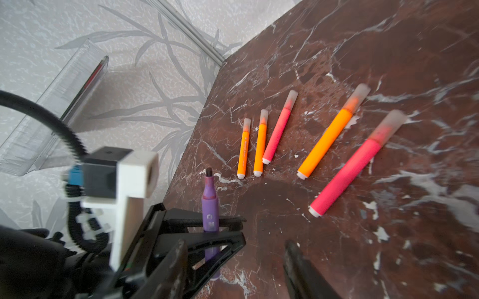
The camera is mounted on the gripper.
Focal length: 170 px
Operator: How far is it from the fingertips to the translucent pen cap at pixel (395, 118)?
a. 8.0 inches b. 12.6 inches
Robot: a. 8.0 inches
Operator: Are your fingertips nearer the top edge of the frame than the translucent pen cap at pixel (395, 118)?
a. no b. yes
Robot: a. no
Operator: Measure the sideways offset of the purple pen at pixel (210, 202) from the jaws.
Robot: left 0.7 inches
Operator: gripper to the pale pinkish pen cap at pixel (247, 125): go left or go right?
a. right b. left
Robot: a. right
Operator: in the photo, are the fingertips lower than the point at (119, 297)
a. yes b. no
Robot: b. no
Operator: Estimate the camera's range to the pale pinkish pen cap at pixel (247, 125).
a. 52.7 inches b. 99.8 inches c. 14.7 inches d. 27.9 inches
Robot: c. 14.7 inches
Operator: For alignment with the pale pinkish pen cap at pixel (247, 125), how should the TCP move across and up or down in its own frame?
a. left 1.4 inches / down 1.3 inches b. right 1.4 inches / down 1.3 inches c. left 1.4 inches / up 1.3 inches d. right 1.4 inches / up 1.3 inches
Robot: b. right 1.4 inches / down 1.3 inches
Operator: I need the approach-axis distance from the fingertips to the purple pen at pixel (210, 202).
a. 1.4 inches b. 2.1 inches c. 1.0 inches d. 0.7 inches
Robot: b. 2.1 inches
